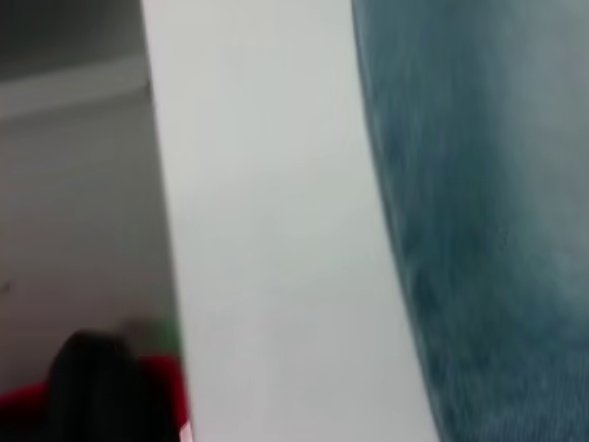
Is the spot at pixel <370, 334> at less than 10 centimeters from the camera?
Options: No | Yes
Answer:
No
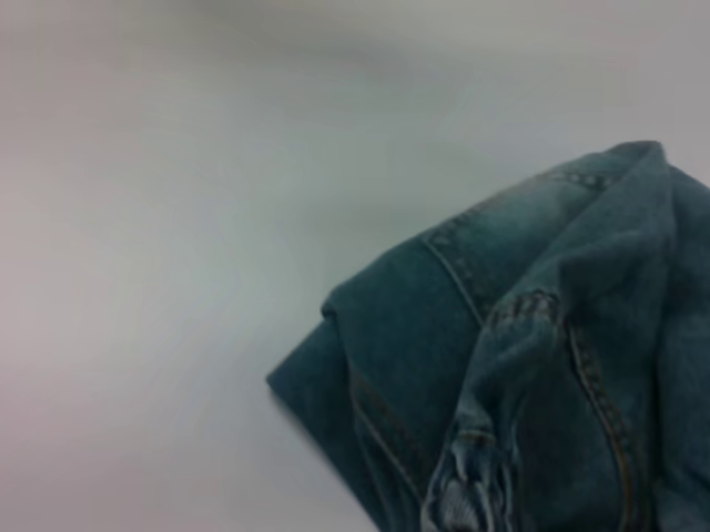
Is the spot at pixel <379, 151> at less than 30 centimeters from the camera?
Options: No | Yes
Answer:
No
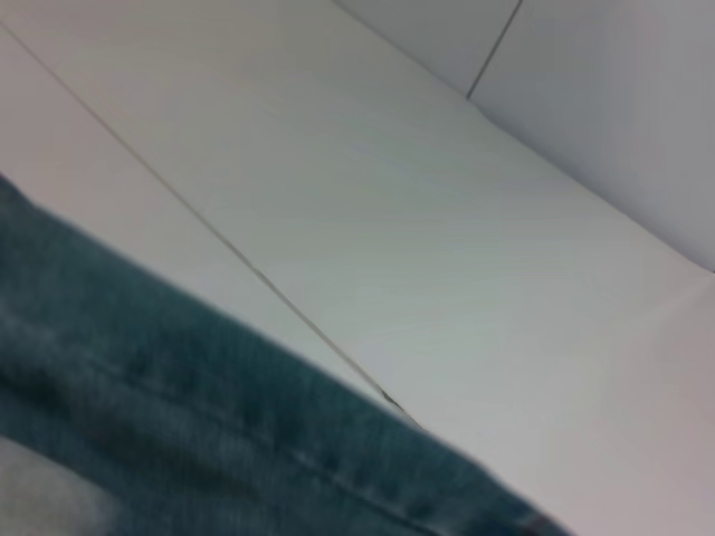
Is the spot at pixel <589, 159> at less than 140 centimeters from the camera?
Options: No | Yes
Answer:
Yes
